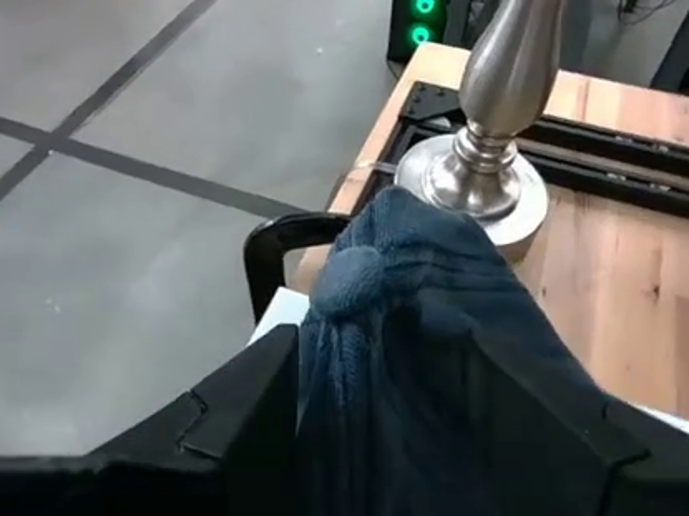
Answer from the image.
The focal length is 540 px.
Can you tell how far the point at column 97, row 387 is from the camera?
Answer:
128.4cm
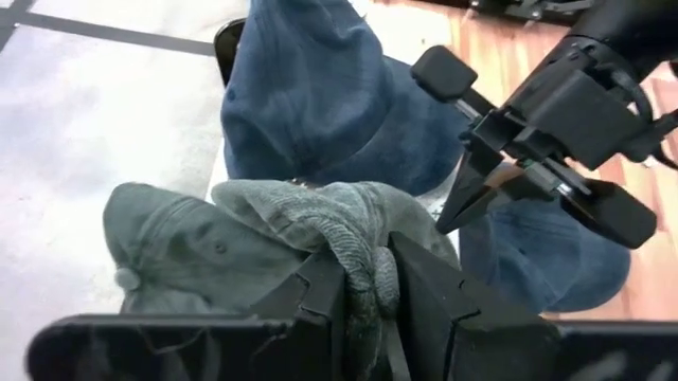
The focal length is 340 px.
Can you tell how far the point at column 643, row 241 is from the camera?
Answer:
21.1cm
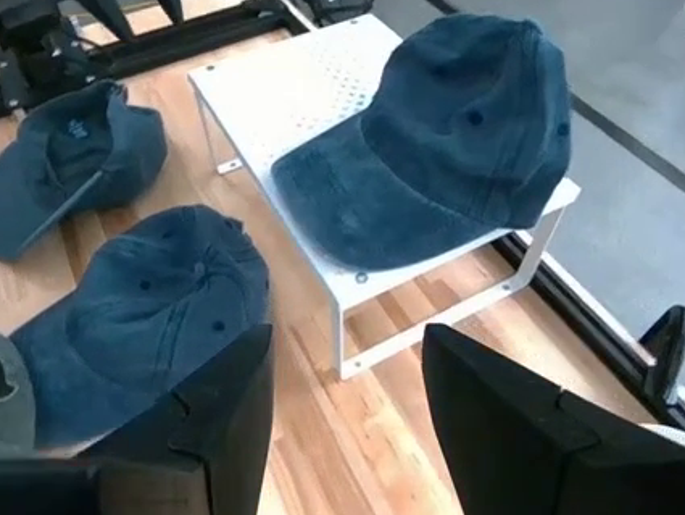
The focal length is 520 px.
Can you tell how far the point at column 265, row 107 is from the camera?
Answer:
48.7cm
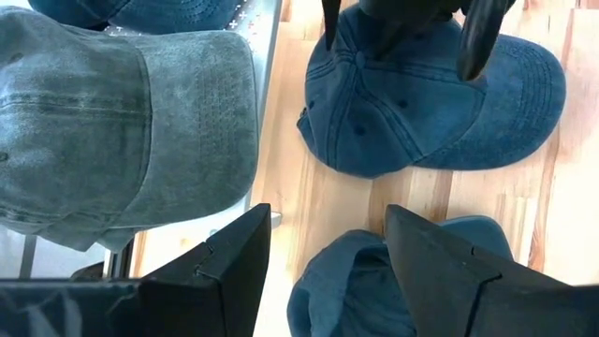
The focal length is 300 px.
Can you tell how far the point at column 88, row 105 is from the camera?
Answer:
19.4cm
